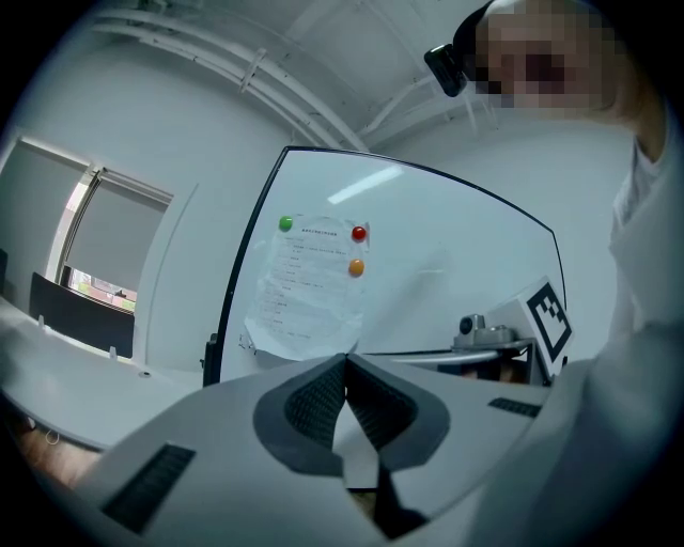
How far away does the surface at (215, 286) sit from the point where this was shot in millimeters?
834 millimetres
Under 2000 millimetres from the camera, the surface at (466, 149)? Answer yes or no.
Yes
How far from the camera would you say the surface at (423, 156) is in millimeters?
1336 millimetres
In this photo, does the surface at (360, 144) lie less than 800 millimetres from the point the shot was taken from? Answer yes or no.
No
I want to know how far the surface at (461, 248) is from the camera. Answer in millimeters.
352 millimetres
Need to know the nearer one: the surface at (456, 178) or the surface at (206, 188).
The surface at (456, 178)
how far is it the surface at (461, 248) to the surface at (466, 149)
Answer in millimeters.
1478 millimetres
